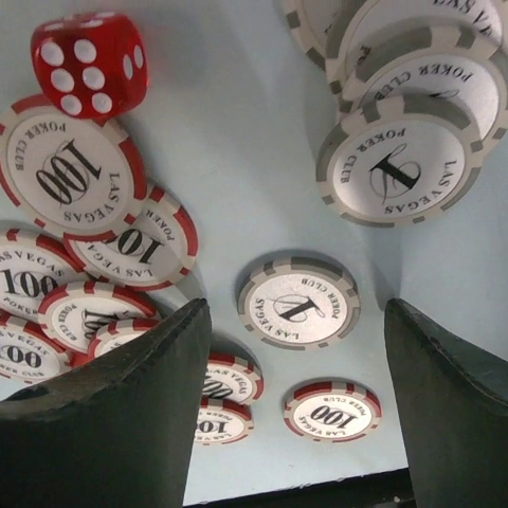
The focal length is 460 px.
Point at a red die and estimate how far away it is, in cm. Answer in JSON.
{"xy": [90, 68], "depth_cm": 8.9}
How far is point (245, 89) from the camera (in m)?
0.107
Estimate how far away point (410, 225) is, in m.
0.130
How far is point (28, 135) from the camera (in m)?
0.112
